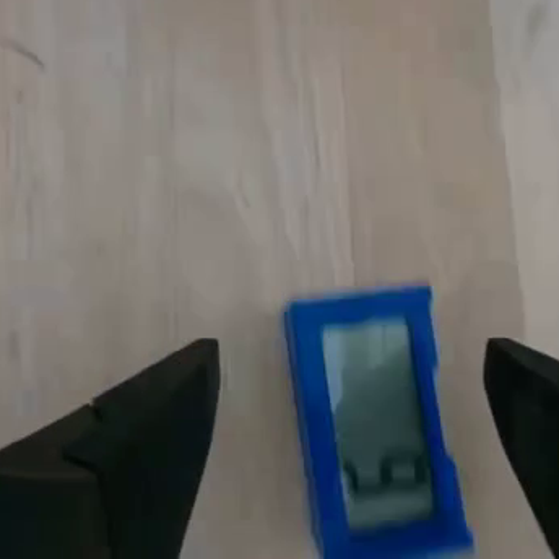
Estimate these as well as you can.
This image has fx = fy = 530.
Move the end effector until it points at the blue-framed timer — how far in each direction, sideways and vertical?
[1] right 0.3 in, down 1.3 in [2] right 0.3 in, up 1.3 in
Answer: 1
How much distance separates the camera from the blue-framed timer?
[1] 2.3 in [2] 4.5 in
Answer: 2
